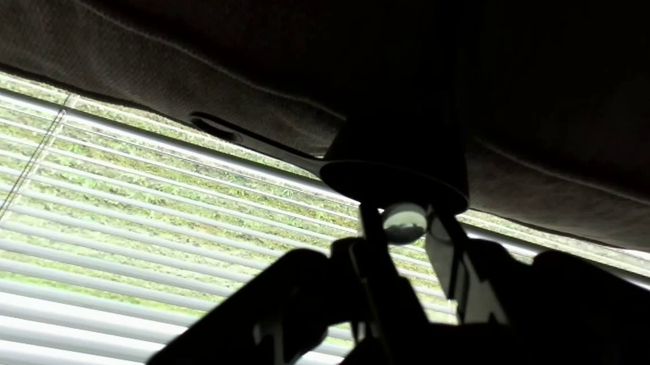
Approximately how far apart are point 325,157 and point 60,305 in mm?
347

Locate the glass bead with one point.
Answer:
(405, 228)

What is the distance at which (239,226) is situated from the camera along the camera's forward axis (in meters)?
0.521

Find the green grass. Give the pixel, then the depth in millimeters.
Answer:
(124, 174), 489 millimeters

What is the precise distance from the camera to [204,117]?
234mm

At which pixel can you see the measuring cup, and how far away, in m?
[399, 157], 0.221 m

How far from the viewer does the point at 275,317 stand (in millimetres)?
98

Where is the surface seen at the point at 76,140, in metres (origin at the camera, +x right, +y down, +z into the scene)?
(-0.287, -0.049, 0.481)

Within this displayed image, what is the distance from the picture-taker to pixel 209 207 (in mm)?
514

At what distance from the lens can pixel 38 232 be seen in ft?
1.413

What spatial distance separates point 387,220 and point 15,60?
27.5 cm

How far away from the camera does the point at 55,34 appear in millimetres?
240

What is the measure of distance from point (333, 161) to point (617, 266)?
2.309 ft

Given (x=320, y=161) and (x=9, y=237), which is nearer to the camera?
(x=320, y=161)

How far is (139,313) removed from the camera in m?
0.438

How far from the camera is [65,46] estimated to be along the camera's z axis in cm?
25.0

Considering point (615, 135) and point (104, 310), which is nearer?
point (615, 135)

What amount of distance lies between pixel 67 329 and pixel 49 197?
14.1 centimetres

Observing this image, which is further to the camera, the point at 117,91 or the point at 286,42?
the point at 117,91

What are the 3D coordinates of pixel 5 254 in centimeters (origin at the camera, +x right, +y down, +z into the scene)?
(-31.7, 7.1, 41.2)
